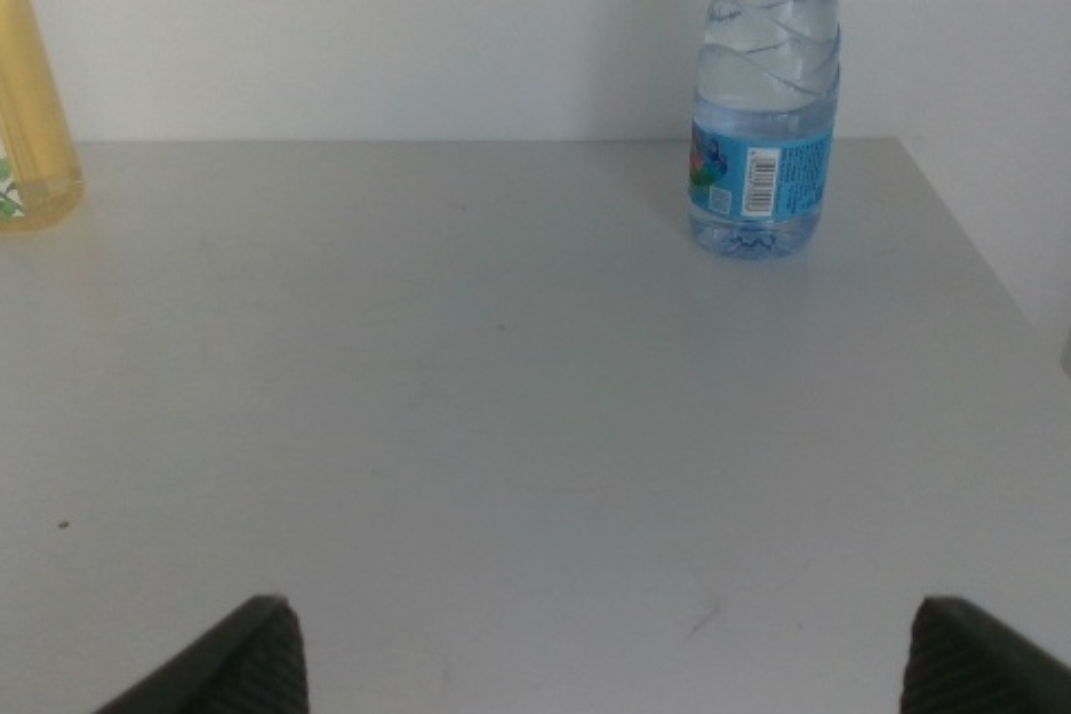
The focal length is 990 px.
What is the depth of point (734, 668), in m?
0.29
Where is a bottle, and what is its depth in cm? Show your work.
Pixel: (767, 58)
Edge pixels: (695, 122), (831, 133)
Size in pixels = sqrt((831 - 695)**2 + (133 - 122)**2) = 136 px
Real size ~ 6.1 cm
Depth = focal length * real size / size in pixels = 990 * 6.1 / 136 = 44.4 cm
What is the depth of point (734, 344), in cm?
43.6
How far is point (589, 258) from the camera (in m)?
0.50
